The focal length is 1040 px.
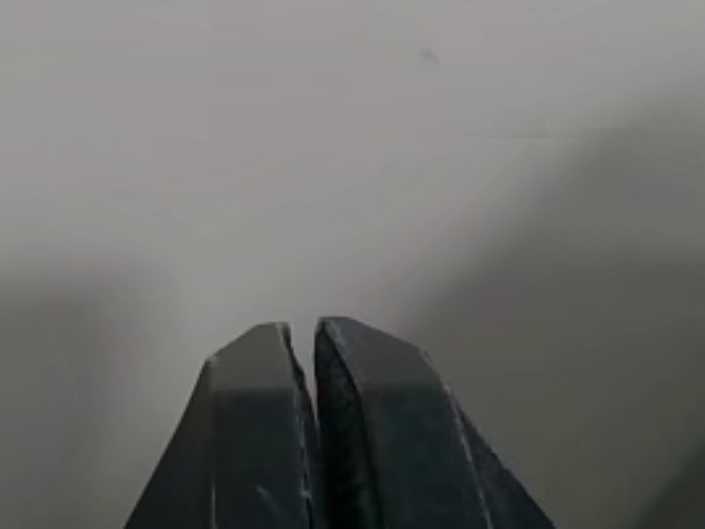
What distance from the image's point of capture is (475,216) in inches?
5.71

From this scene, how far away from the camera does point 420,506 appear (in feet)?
0.223

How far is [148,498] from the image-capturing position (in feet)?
0.232

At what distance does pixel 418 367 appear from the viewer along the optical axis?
0.269 ft

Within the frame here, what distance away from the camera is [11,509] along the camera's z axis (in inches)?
4.09

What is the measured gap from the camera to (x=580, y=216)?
15.2 centimetres

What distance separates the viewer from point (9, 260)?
0.115m

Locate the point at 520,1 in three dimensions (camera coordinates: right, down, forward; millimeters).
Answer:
(25, -40, 163)

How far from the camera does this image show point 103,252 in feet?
0.394

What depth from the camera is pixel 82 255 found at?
0.390ft
